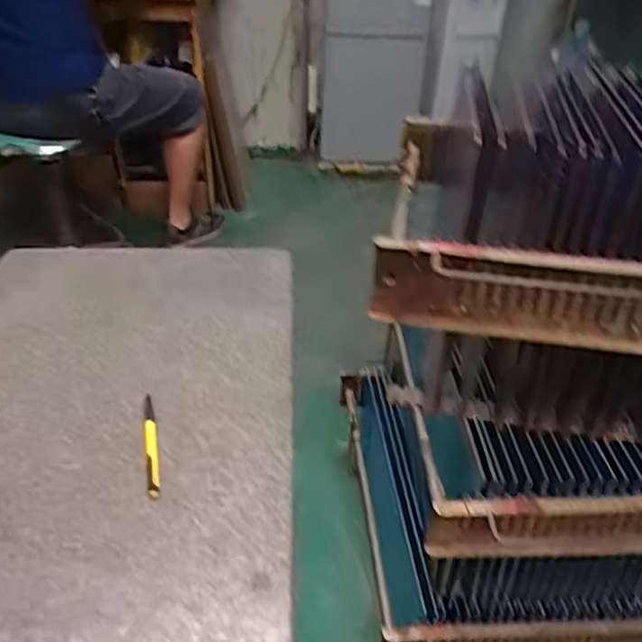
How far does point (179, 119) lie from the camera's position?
1780 mm

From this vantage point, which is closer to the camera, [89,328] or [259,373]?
[259,373]

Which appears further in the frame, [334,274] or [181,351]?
[334,274]

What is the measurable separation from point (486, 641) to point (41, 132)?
1.362m

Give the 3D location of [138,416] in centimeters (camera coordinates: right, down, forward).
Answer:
(-18.9, 9.9, 63.8)

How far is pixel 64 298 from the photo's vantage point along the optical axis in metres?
0.785

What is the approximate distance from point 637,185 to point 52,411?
0.583m

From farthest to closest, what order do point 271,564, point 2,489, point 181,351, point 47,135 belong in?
point 47,135 → point 181,351 → point 2,489 → point 271,564

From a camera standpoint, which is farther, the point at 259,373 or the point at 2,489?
the point at 259,373

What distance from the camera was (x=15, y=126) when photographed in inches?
54.67

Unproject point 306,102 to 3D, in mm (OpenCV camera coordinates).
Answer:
(-59, -854, 2468)

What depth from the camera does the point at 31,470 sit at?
1.879 feet

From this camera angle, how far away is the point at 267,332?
2.530 feet

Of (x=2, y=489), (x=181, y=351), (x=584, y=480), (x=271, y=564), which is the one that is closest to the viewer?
(x=271, y=564)

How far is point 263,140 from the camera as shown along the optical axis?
265.2cm

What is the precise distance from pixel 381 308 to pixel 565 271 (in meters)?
0.167

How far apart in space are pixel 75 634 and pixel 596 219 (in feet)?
1.743

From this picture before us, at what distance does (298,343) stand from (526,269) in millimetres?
1272

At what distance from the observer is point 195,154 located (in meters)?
1.892

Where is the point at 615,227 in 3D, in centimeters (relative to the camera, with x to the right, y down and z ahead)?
(25.0, -7.9, 53.6)

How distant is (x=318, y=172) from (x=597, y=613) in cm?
197.6

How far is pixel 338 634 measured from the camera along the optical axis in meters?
0.967

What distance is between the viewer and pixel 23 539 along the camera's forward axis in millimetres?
517
